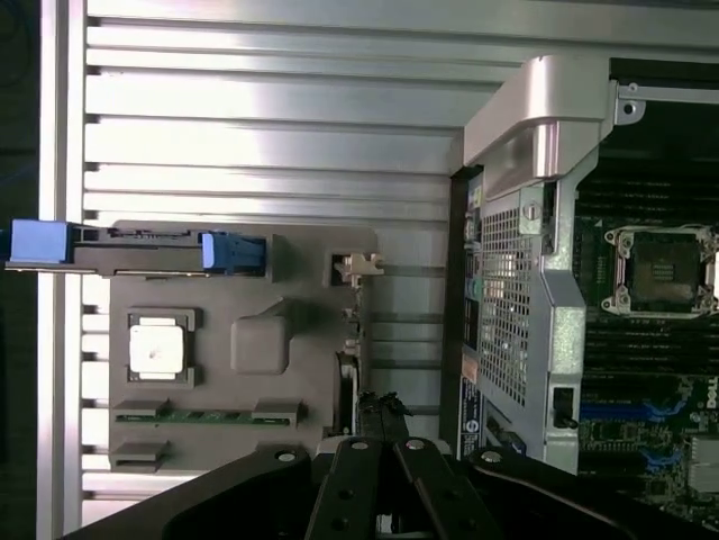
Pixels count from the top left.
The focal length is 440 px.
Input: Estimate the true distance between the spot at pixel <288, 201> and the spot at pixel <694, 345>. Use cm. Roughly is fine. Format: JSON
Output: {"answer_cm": 36}
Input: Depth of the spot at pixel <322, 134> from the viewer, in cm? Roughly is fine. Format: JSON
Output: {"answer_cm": 37}
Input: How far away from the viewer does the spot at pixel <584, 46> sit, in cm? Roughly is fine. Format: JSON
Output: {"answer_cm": 37}
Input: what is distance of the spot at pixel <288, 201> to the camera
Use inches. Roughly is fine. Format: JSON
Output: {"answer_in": 15}
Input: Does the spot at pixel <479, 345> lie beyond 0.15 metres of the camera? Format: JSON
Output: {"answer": true}
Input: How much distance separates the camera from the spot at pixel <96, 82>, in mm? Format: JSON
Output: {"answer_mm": 366}
